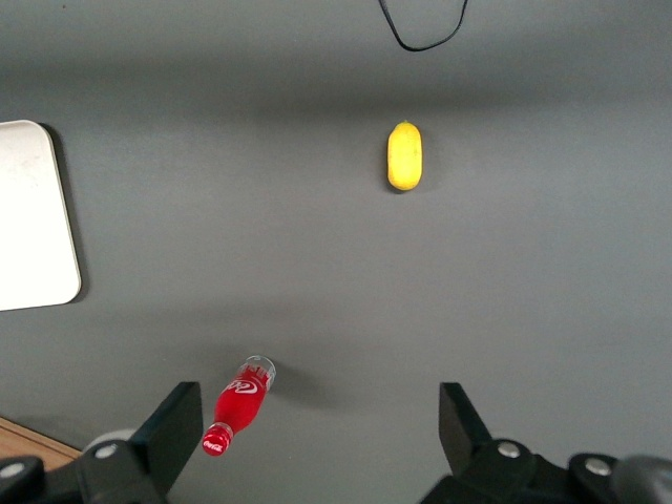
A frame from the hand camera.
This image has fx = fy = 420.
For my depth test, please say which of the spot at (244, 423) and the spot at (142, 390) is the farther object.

the spot at (142, 390)

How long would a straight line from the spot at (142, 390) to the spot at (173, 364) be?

approx. 6.3 cm

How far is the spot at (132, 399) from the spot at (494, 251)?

approx. 56.7 cm

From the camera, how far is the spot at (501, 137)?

approx. 55.3 cm

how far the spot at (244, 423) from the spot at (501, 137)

approx. 48.0 cm

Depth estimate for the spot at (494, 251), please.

approx. 57.4 cm

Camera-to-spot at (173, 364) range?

approx. 61.5 cm

